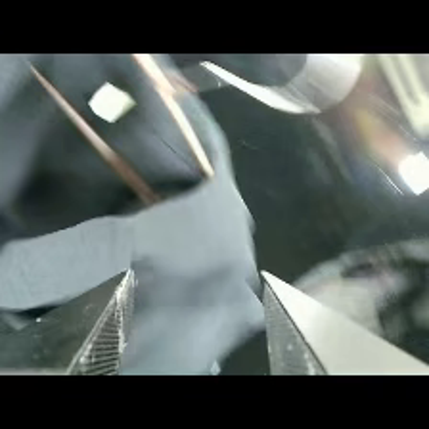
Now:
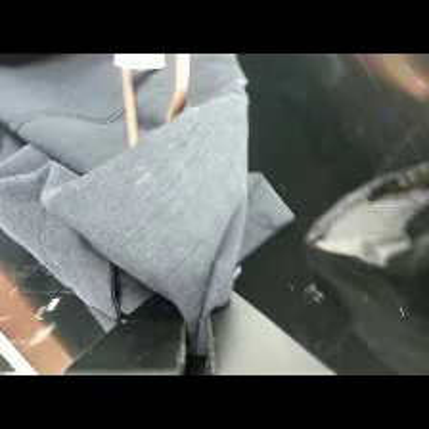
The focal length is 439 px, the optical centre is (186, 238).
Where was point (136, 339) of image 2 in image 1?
on the gripper
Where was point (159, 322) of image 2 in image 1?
on the gripper
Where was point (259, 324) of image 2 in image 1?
on the gripper
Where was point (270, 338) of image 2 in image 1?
on the gripper
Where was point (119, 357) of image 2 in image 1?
on the gripper
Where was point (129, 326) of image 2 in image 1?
on the gripper
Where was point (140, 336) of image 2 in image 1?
on the gripper
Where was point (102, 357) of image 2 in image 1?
on the gripper
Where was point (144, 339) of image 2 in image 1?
on the gripper
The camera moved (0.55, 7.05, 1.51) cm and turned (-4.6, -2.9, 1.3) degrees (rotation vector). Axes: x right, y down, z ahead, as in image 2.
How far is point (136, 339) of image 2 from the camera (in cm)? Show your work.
Same point in image 1: it moves with the camera, so can't triangulate
Estimated depth ≈ 10.7 cm
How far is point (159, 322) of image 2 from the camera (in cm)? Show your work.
Same point in image 1: it moves with the camera, so can't triangulate
Estimated depth ≈ 11.7 cm
